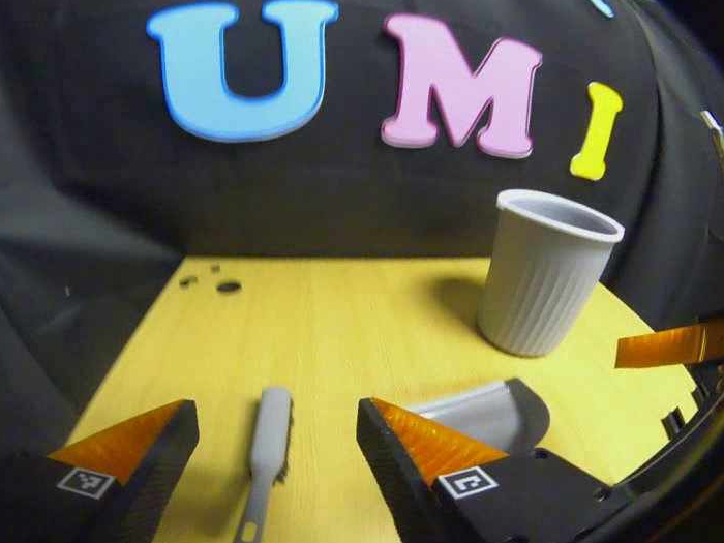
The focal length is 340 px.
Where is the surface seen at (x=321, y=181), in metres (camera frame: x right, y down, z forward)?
(-0.060, -0.161, 0.501)

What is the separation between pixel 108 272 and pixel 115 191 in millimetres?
199

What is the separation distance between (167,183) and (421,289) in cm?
47.2

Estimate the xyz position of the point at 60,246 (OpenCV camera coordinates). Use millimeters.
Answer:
(-564, -49, 433)

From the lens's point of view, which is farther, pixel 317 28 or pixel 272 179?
pixel 272 179

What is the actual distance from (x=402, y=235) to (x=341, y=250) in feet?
0.38

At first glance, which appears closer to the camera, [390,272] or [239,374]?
[239,374]

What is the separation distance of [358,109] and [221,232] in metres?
0.33

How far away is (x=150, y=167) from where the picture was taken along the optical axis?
429 mm

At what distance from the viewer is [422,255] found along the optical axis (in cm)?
62.2

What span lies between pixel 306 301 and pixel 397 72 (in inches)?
16.53

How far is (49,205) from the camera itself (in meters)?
0.40

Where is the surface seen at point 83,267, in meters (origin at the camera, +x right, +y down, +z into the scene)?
(-0.545, -0.003, 0.484)

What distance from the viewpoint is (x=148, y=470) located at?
59 millimetres

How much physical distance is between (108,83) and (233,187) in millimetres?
300

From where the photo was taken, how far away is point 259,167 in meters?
0.47

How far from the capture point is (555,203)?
446 mm

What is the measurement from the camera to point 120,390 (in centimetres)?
29.0

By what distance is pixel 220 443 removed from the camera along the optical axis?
0.861 feet

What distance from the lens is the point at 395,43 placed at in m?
0.37
